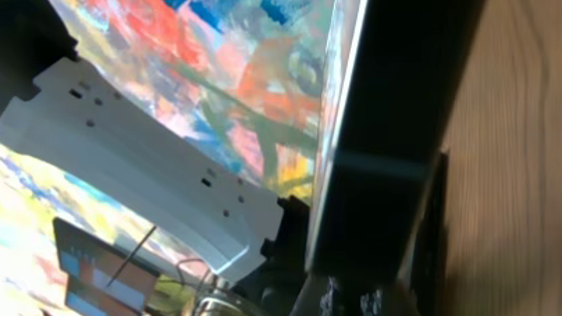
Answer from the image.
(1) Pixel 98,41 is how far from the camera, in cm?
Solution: 112.3 cm
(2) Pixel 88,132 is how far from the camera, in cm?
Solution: 31.0 cm
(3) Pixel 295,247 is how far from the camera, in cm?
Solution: 35.7 cm
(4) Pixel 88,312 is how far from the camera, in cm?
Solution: 232.4 cm
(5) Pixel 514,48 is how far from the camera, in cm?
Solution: 47.5 cm
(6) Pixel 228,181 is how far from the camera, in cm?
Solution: 35.6 cm
